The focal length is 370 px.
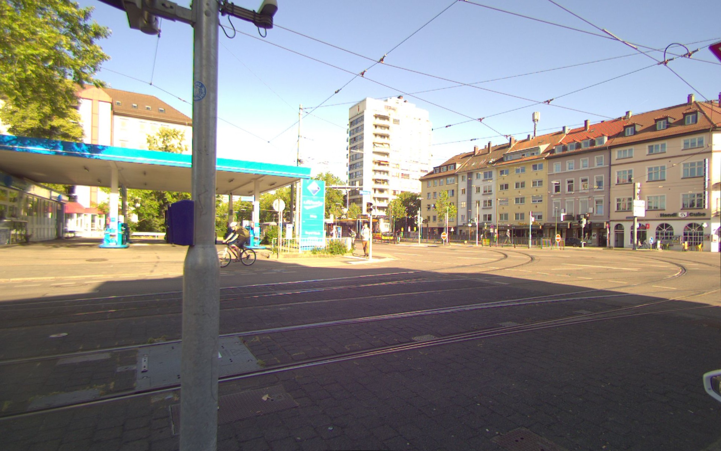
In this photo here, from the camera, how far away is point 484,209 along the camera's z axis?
74.7 m

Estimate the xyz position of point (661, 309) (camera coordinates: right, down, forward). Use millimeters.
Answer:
(5375, 1408, 6653)

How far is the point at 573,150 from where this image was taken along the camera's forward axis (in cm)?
5878

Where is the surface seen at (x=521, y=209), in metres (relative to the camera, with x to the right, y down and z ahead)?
(28.93, -3.22, 67.60)

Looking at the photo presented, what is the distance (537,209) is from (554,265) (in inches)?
2177

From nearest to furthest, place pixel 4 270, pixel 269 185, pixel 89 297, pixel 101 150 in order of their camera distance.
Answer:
pixel 89 297 → pixel 4 270 → pixel 101 150 → pixel 269 185

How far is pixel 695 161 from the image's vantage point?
46024 millimetres

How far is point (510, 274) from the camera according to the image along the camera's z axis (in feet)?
37.5

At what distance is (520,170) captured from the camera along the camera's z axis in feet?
222

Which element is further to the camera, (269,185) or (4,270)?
(269,185)

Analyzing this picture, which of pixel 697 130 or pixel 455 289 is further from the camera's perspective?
pixel 697 130

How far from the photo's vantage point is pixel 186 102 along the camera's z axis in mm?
1702

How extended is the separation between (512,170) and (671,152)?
2432 cm

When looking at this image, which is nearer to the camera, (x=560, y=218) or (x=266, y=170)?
(x=266, y=170)

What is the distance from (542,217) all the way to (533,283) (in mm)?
60331

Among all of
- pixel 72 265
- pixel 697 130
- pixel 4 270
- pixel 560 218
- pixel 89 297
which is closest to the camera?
pixel 89 297

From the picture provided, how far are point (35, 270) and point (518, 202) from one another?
225ft

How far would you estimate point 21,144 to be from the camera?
672 inches

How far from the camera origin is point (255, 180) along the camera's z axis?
25.5 meters

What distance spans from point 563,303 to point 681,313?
1.85 metres

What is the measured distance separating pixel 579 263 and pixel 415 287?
34.1 ft

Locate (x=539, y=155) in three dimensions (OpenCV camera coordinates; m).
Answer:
(30.27, -11.97, 63.61)

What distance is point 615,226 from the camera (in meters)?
55.6
